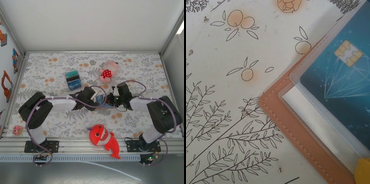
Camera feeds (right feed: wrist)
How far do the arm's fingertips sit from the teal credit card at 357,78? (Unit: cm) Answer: Estimated at 6.4 cm.
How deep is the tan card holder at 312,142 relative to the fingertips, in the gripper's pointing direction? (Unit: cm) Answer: Roughly 1.4 cm.
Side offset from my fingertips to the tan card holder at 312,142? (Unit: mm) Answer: It's 25 mm right.
